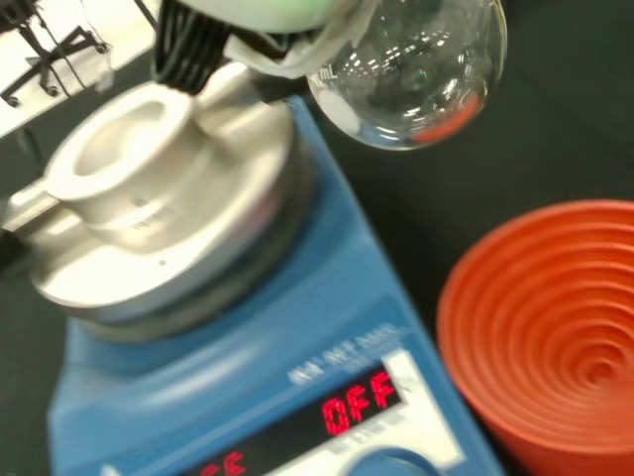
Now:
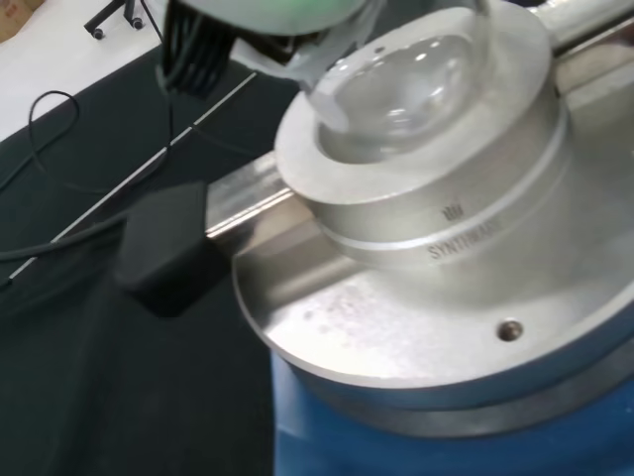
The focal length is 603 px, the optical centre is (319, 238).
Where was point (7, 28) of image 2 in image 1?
out of view
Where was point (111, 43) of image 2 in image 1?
[26, 108]
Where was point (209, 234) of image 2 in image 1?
[9, 229]
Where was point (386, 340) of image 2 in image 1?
[106, 279]
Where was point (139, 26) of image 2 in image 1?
[54, 93]
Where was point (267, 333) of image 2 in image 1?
[44, 288]
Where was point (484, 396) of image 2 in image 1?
[155, 303]
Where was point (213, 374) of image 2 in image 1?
[53, 358]
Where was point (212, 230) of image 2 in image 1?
[11, 226]
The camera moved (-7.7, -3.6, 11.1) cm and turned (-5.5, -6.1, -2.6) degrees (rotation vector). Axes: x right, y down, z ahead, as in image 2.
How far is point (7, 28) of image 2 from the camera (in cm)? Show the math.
Same point in image 1: out of view, so can't triangulate
Depth ≈ 366.4 cm
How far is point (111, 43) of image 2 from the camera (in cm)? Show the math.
Same point in image 1: (26, 108)
Lens distortion: small
With the camera's turn undone = (26, 108) rotated by (5.5, 6.1, 2.6) degrees = (103, 42)
Parallax in x = 103 − 111 = -8 px, too small to triangulate
Depth ≈ 293.8 cm
